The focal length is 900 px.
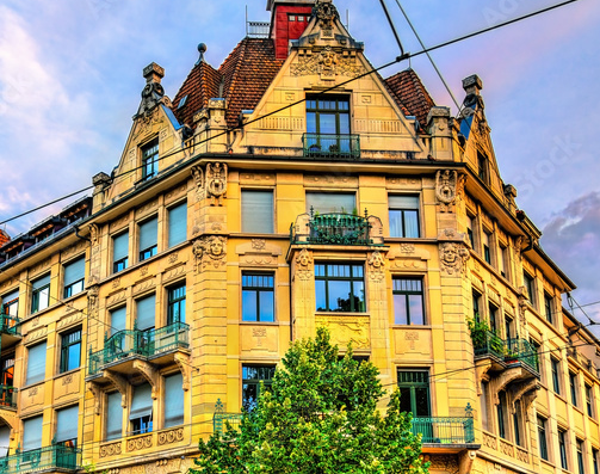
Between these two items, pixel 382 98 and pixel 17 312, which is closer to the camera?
pixel 382 98

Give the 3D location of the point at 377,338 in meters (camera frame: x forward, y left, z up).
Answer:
(30.01, -2.54, -3.36)

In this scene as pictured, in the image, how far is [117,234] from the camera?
118 feet

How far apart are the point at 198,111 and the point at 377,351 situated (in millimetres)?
11583

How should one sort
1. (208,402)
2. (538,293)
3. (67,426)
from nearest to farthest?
1. (208,402)
2. (67,426)
3. (538,293)

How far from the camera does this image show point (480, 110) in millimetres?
37501

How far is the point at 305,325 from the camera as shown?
98.2 ft

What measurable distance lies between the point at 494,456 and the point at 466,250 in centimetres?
711

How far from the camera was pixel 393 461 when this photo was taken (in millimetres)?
21828

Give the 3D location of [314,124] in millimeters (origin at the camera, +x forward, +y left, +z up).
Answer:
(33005, -494, 4080)

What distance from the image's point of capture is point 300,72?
109 ft

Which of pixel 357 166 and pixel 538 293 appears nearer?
pixel 357 166

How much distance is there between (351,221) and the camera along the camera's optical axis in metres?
31.1

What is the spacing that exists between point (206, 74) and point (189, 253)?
30.3ft

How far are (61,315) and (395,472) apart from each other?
19.5 m

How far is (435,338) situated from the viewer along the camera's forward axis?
30535mm

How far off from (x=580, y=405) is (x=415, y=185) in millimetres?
19640

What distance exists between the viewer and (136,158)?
36.0 metres

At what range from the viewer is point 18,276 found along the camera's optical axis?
40483mm

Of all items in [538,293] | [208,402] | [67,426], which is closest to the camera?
[208,402]

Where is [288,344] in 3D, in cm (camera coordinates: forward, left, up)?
(2998, 41, -358)

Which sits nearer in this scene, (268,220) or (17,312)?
(268,220)

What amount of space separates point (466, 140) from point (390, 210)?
4.63 meters
